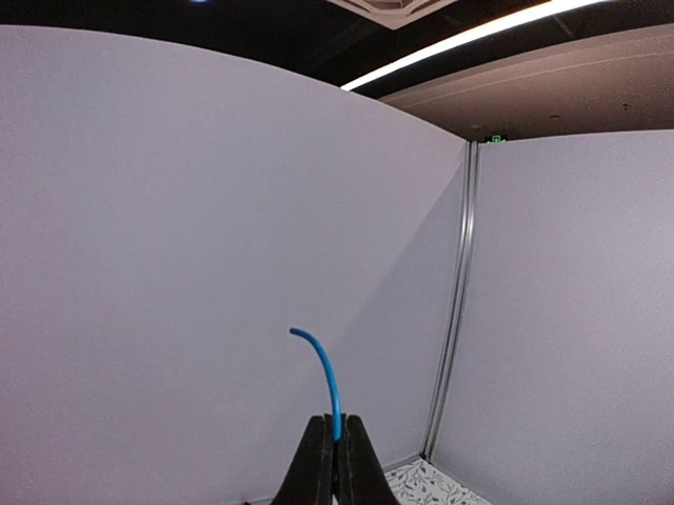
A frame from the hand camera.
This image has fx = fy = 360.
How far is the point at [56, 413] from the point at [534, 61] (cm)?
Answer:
About 275 cm.
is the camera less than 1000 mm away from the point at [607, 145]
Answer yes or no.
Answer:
Yes.
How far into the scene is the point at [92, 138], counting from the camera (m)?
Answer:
It's roughly 0.47 m from the lens.
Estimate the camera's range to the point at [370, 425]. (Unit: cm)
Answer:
Approximately 84 cm.
